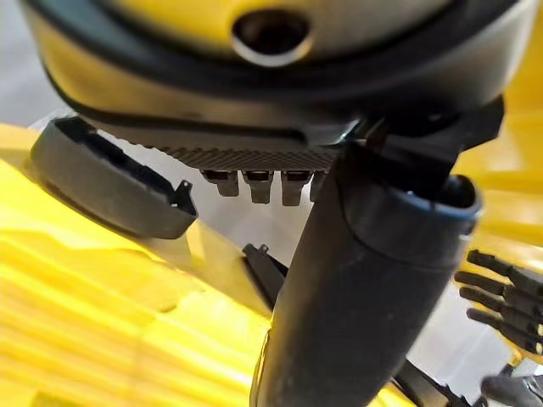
The z-distance from the camera to the spot at pixel <370, 286> is 6.6 cm.
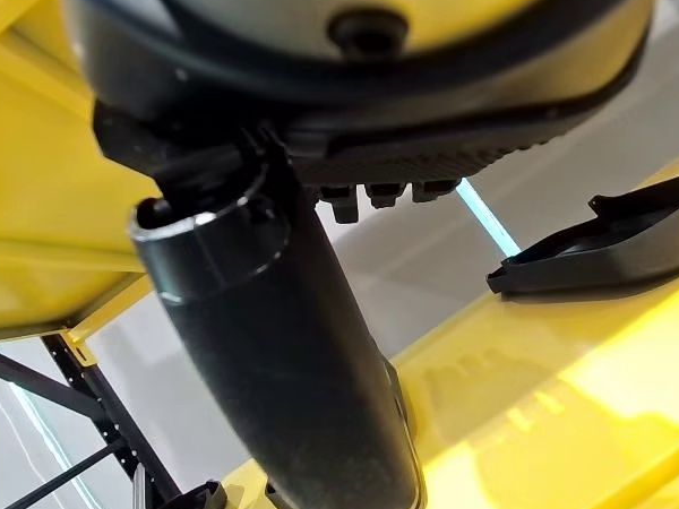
The z-distance from the camera to the spot at pixel <397, 149> is 6.1 cm.
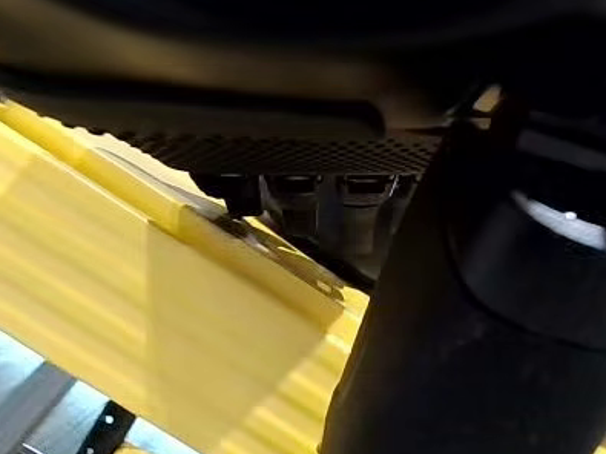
The z-distance from the camera to the spot at pixel <37, 284> is 14.6 cm.
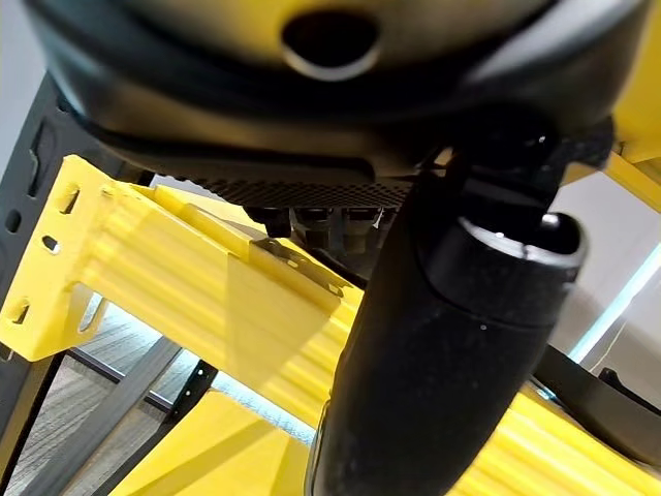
The z-distance from the camera to the spot at pixel <262, 291> is 13.9 cm.
